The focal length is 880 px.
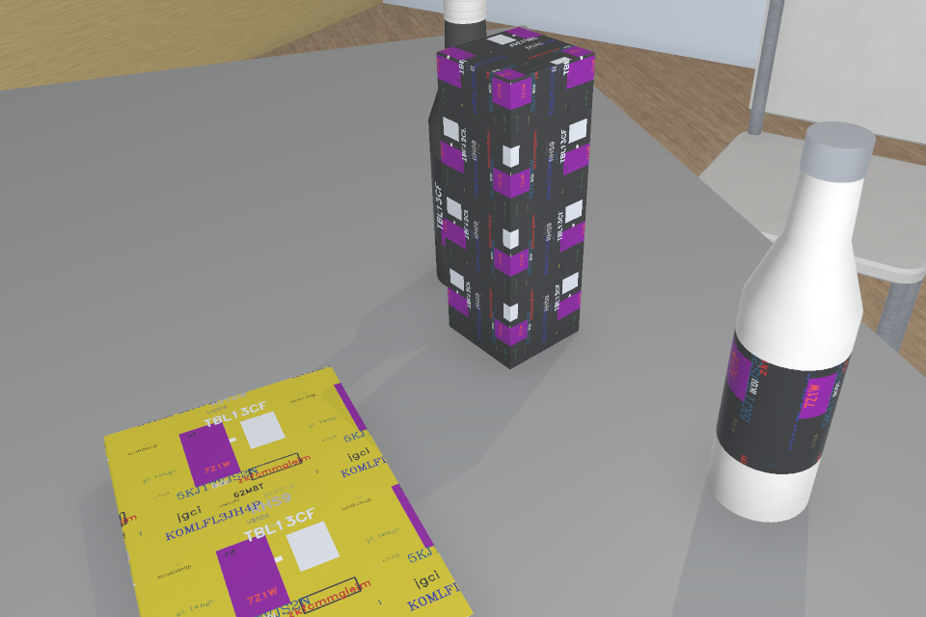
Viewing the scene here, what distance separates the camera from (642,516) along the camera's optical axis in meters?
0.520

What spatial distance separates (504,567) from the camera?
1.617 feet

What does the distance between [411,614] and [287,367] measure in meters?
0.259

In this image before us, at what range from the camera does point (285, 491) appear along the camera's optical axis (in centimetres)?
50.0

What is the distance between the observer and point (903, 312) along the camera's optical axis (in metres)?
1.862

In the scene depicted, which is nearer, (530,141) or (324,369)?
(530,141)

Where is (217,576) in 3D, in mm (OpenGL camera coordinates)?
(-127, -138, -453)

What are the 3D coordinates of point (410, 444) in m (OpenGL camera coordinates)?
(-0.034, -0.089, -0.574)

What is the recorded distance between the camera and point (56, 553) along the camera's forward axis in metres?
0.510

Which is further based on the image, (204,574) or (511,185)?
(511,185)

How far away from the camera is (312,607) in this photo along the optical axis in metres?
0.436

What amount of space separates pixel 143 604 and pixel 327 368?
0.197m

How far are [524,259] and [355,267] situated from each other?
21.1 cm

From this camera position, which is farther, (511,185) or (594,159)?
(594,159)

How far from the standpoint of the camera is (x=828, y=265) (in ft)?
1.389

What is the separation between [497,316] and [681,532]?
0.195 m

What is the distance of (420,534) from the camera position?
1.547 ft
